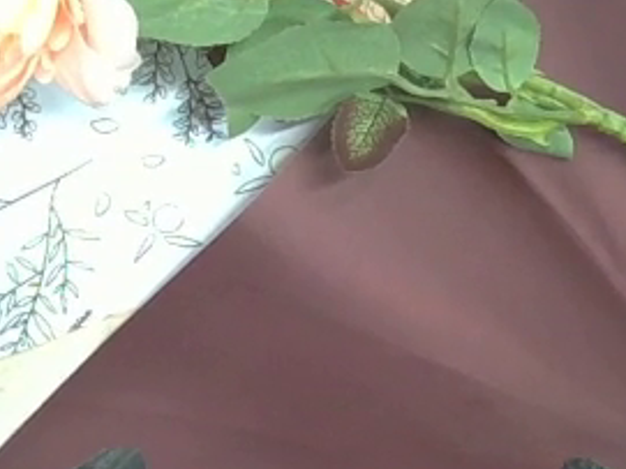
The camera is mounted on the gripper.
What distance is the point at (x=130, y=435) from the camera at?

25.4 centimeters

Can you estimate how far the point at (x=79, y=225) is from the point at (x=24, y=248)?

1.6 centimeters

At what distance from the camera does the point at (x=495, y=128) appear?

26.1 centimeters

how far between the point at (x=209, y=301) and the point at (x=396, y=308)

5.5 centimeters

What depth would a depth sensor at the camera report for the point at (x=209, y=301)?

25.6 centimeters

